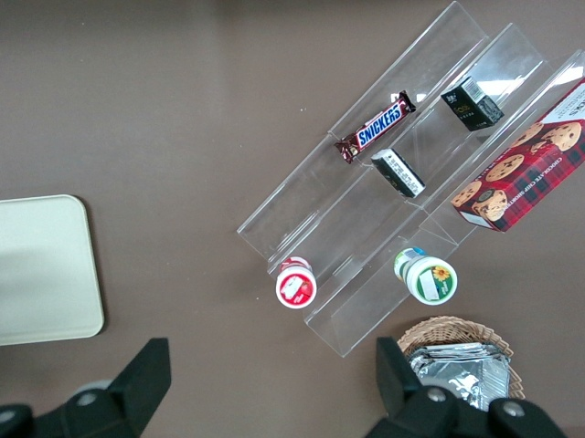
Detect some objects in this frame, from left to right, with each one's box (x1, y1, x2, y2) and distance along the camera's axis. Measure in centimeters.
1. clear acrylic tray: [239, 3, 582, 356]; 61.8 cm
2. white red-lidded container: [276, 256, 317, 309]; 43.0 cm
3. chocolate candy bar: [335, 91, 416, 163]; 52.3 cm
4. chocolate candy bar: [371, 149, 425, 198]; 44.8 cm
5. white green-labeled container: [394, 247, 458, 306]; 37.8 cm
6. round wicker basket: [398, 317, 526, 399]; 62.8 cm
7. small black box: [441, 77, 504, 131]; 45.9 cm

